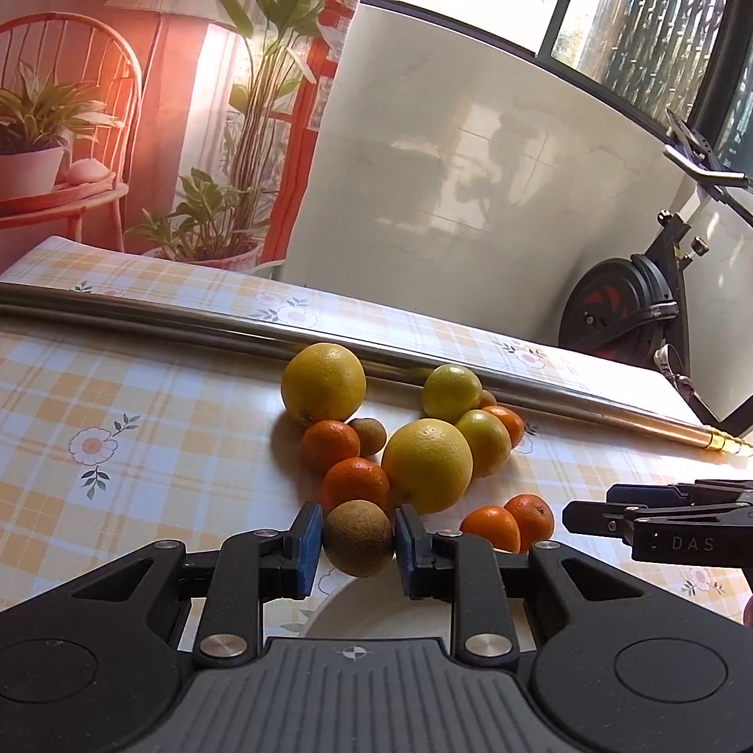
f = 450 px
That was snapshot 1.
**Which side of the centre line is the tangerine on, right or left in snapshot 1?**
Right.

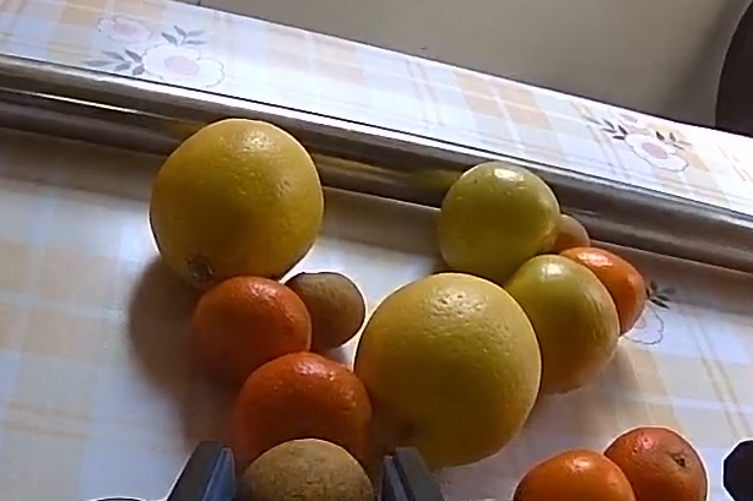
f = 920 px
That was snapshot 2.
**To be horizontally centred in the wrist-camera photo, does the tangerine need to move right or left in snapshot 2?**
Left.

